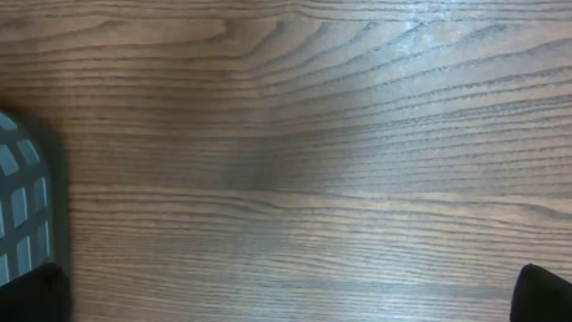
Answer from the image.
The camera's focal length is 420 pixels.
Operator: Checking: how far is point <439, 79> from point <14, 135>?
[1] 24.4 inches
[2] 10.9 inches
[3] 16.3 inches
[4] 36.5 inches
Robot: [2] 10.9 inches
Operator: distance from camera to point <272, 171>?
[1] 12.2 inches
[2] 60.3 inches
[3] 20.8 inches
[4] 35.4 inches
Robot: [1] 12.2 inches
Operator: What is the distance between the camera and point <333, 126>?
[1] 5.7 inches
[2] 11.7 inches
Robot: [2] 11.7 inches
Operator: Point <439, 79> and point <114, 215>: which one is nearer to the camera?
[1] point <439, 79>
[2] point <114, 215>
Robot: [1] point <439, 79>
